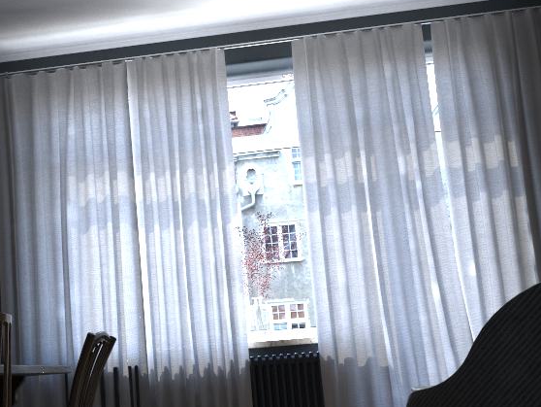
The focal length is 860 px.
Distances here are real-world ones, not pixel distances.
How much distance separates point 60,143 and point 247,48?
1.43 meters

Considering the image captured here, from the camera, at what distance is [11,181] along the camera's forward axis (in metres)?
5.65

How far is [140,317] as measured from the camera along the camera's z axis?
5.43 m

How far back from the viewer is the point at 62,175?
563 centimetres

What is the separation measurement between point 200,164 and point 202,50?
79 centimetres

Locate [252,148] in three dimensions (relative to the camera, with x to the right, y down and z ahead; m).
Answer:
(-0.13, -0.38, 5.99)

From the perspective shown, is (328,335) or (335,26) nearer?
(328,335)

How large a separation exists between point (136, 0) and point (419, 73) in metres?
1.86

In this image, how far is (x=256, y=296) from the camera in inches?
229

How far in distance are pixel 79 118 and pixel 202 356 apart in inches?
70.4

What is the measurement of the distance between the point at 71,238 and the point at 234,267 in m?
1.11

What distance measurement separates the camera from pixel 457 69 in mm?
5588

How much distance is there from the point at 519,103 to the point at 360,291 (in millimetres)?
1526

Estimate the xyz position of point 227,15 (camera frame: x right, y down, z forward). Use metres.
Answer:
(-0.29, -1.25, 5.78)

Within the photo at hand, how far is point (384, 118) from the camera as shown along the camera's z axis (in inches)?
219

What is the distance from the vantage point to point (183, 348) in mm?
5357

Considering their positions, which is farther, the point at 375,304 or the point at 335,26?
the point at 335,26

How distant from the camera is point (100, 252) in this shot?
554 cm

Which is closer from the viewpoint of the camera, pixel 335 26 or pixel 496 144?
pixel 496 144

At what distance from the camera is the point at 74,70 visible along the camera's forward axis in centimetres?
577

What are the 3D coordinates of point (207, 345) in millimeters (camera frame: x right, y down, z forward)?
(-395, 895, 5396)
